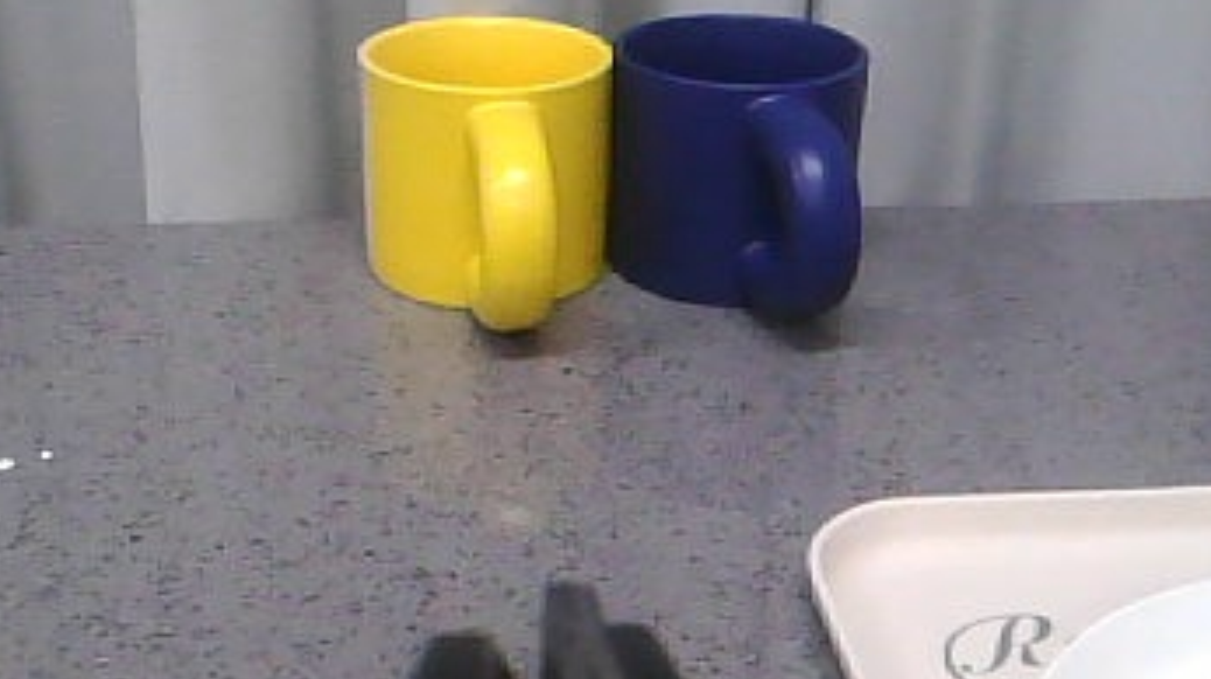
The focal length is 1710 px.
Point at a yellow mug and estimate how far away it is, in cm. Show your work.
Position in the image: (484, 106)
Edge pixels: (365, 175), (607, 175)
Size in pixels = 607 - 365 = 242 px
Actual size: about 8.5 cm
Distance = focal length * actual size / size in pixels = 1710 * 8.5 / 242 = 60.1 cm
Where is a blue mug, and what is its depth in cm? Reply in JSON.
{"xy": [733, 201], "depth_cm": 58.3}
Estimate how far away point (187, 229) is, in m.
0.67
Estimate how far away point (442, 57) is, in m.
0.63
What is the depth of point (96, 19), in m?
0.66
